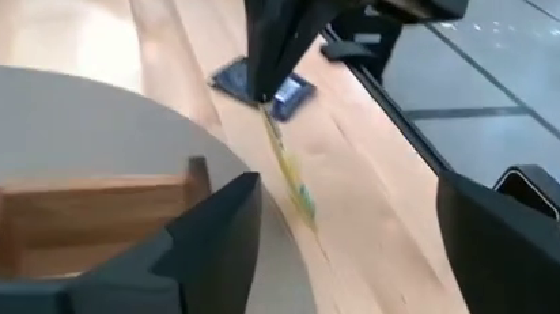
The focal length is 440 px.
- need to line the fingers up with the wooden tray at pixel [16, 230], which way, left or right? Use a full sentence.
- Relative to the gripper, the wooden tray at pixel [16, 230] is on the left.
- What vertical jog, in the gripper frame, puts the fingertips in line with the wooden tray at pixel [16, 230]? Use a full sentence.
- In the gripper's own frame, the vertical correction needed to align with the wooden tray at pixel [16, 230] is 0.054 m down.
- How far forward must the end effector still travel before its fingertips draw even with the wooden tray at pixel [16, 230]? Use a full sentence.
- For the fingertips to be even with the wooden tray at pixel [16, 230], the arm must advance 0.063 m.
